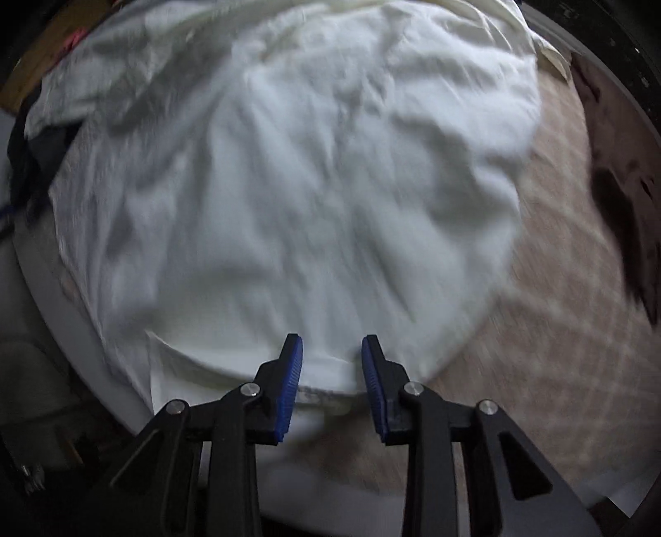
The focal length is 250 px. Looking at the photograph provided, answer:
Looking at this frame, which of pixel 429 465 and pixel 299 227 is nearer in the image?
pixel 429 465

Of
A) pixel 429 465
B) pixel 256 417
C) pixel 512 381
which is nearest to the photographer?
pixel 429 465

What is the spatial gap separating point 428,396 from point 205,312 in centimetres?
11.4

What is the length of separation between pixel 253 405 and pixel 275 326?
0.06m

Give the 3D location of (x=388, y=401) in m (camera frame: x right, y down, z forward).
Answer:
(0.018, 0.039, 0.071)

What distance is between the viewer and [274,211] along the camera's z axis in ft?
0.40

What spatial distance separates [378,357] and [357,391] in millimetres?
26

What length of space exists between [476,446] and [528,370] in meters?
0.08

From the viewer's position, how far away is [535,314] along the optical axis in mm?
105

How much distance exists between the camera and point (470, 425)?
0.06m

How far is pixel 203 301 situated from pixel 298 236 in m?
0.06

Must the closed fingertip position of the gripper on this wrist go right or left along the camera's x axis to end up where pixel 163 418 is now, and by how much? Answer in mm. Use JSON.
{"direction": "left", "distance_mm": 53}

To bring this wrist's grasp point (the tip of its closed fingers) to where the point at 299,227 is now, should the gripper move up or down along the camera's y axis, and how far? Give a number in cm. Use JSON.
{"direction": "up", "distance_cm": 6.1}

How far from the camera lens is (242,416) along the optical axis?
0.06 meters

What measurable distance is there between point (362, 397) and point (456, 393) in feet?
0.16

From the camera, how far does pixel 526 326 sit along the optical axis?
0.11 meters

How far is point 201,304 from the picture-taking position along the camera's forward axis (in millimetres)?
124

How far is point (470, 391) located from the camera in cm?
10.6

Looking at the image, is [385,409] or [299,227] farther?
[299,227]

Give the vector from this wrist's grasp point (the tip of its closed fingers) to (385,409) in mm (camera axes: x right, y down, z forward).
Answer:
(15, 4, -60)

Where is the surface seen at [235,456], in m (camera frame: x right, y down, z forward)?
(-0.023, 0.043, 0.047)

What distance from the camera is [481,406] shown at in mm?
61

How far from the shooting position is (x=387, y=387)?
0.255 ft

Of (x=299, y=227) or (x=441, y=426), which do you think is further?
(x=299, y=227)

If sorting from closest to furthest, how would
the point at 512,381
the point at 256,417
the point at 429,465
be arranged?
the point at 429,465, the point at 256,417, the point at 512,381

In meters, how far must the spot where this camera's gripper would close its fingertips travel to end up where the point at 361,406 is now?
0.03

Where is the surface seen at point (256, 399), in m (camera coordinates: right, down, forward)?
(-0.024, 0.038, 0.070)
